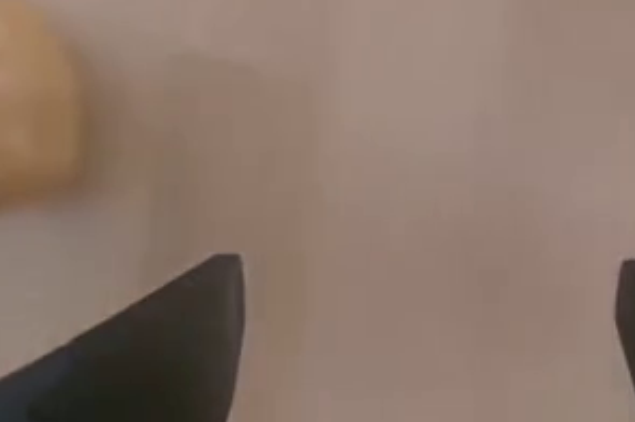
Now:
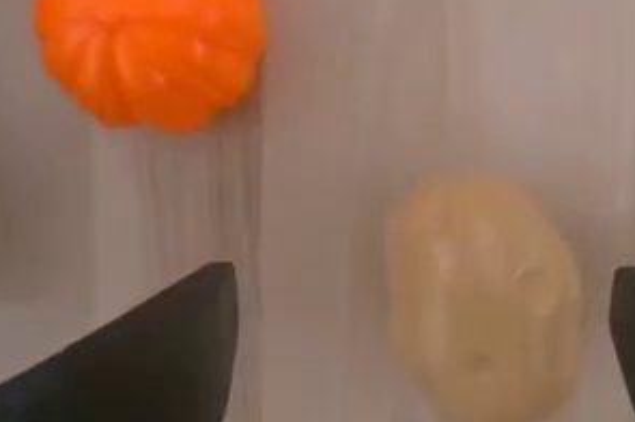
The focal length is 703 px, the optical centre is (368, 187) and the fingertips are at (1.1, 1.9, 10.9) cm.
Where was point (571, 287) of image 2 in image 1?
[61, 88]
